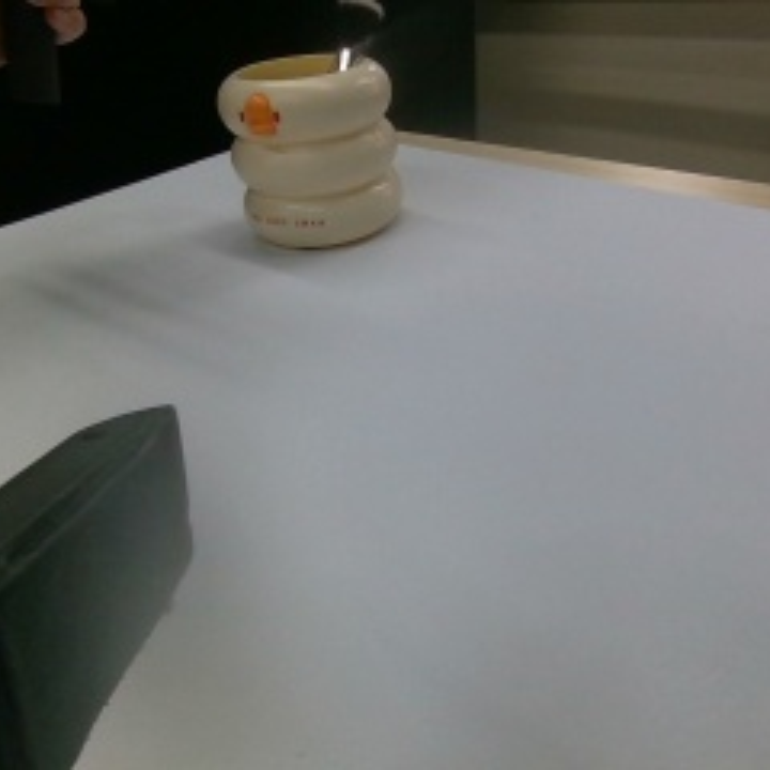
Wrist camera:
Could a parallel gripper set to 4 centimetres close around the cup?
No
